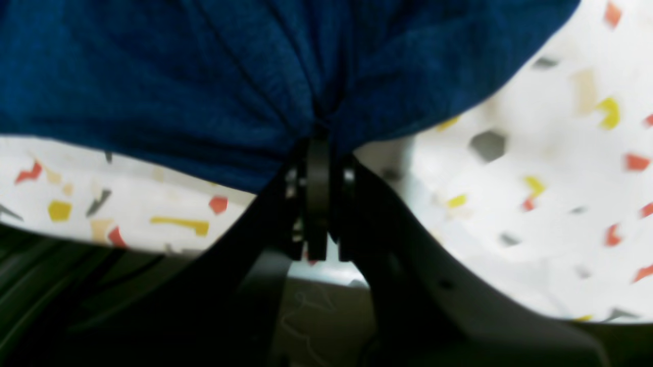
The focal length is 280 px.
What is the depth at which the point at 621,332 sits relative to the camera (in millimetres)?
141

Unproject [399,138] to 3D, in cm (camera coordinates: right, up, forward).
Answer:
(2.7, 1.7, 10.6)

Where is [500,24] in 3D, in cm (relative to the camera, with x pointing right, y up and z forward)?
(5.2, 4.8, 8.4)

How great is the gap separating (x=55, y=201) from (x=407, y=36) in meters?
0.18

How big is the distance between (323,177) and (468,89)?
56 mm

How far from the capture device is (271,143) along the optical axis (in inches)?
4.37

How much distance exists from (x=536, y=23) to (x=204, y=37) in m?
0.11

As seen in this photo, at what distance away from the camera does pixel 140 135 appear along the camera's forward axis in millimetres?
114

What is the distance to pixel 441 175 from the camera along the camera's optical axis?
0.12 meters

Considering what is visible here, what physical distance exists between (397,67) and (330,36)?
25mm

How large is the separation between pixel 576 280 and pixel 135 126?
0.680 ft

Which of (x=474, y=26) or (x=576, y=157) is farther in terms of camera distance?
(x=576, y=157)

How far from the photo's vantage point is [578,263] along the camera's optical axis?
0.13m

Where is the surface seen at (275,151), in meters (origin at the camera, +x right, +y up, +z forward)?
(-0.021, 0.013, 0.112)

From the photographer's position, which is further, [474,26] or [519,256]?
[519,256]

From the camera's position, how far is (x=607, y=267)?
0.12 m

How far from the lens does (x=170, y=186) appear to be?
5.19 inches

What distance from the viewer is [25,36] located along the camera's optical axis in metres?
0.10

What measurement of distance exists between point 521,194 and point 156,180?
161 millimetres

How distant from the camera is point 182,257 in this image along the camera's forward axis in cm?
14.1

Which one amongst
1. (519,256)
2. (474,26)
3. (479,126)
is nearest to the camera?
(474,26)

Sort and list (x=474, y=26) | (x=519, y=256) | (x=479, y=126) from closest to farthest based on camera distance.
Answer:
(x=474, y=26), (x=479, y=126), (x=519, y=256)

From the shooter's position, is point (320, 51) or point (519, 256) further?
point (519, 256)
